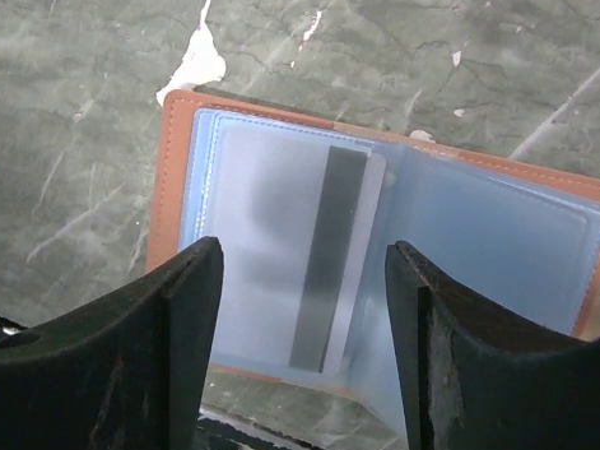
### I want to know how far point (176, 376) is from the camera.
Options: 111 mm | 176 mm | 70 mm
111 mm

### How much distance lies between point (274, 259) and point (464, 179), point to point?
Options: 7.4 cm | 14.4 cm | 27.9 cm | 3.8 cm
7.4 cm

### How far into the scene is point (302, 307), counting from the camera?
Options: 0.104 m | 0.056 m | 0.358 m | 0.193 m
0.193 m

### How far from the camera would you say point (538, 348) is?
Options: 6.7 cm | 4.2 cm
6.7 cm

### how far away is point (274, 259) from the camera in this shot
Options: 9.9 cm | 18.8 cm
18.8 cm

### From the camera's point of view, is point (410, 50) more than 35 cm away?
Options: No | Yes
No

